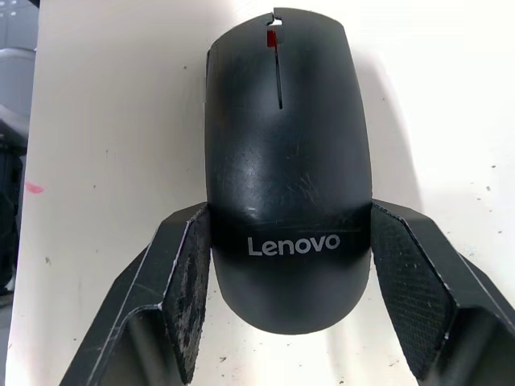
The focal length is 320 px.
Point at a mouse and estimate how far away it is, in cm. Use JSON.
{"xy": [288, 174], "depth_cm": 8.9}
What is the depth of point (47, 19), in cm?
15.3
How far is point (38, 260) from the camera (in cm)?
13.2
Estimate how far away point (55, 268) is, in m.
0.13
